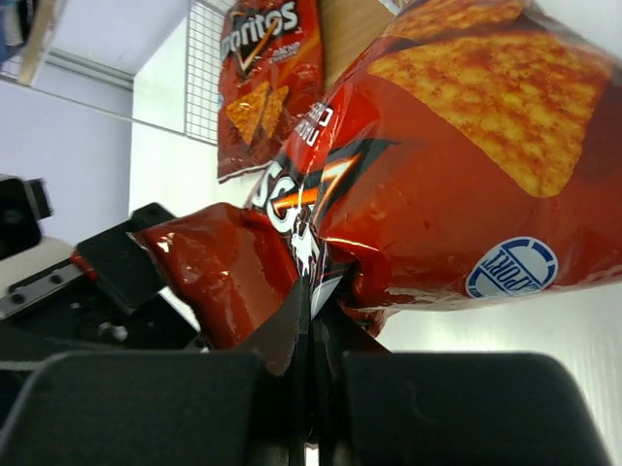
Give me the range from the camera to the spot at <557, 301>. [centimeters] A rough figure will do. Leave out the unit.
24
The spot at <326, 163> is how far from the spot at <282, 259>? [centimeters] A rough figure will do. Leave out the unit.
6
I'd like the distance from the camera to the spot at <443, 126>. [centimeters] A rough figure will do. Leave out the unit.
11
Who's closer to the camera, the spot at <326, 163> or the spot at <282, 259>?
spot at <326, 163>
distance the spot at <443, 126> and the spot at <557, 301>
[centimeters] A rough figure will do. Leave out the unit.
19
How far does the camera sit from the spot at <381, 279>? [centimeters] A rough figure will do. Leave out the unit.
11
